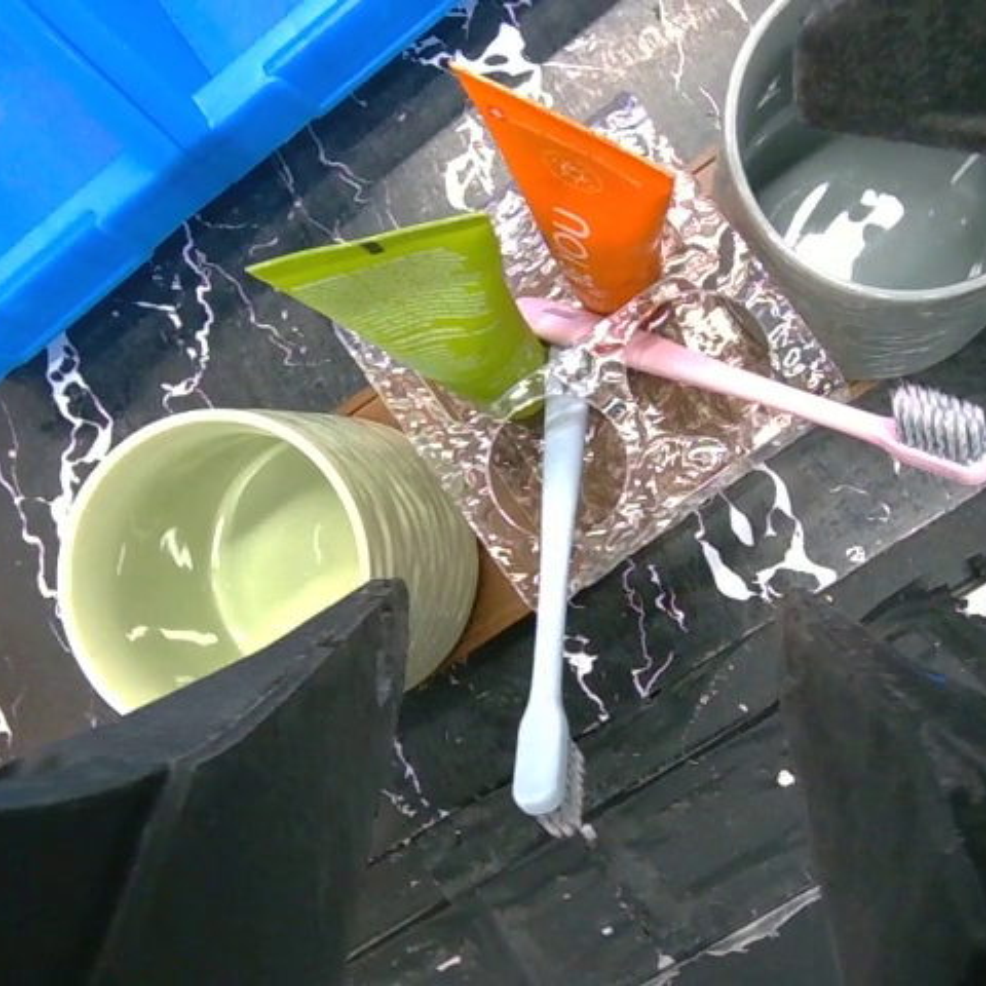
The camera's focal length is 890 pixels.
What lateral correction lines the TCP up with the grey mug at <890, 329>?
Right 7.9 centimeters.
State the lateral offset of the lime-green tube at <407, 286> with respect to the gripper tips.
Left 3.8 centimeters.
Is the gripper lined up with the orange tube at <594, 190> to within 1.4 centimeters? (Y/N)
N.
Say the depth of the orange tube at <594, 190>.
About 17.3 centimeters.
How far does the TCP still need to travel forward to reach the level of the grey mug at <890, 329>?
About 10.3 centimeters.
With respect to the gripper, is the green mug at <249, 508> located on the left or on the right?
Left.
